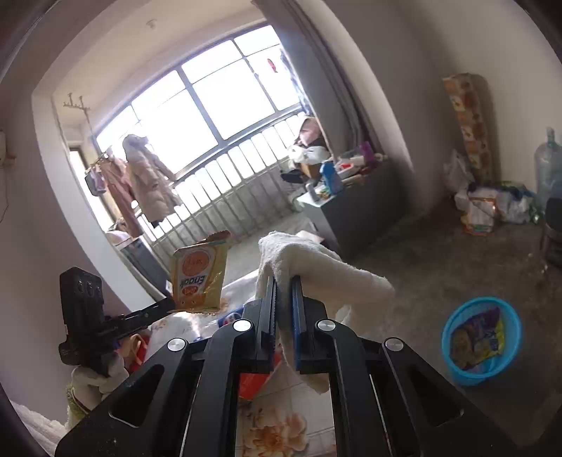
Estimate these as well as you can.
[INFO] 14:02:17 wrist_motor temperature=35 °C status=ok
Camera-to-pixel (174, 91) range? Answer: From the viewpoint of this photo, pixel (174, 91) is 190.6 cm away.
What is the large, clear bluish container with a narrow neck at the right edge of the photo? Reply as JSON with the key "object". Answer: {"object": "water jug"}
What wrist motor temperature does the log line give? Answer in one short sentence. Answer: The log line gives a wrist motor temperature of 35 °C.
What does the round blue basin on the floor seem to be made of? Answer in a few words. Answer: Blue plastic
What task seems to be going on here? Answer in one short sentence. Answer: Robot grippers seem to be picking up and tidying household items, including a white cloth and a printed bag.
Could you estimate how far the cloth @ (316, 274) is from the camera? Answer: The cloth @ (316, 274) lies at roughly 12.3 cm from the camera.
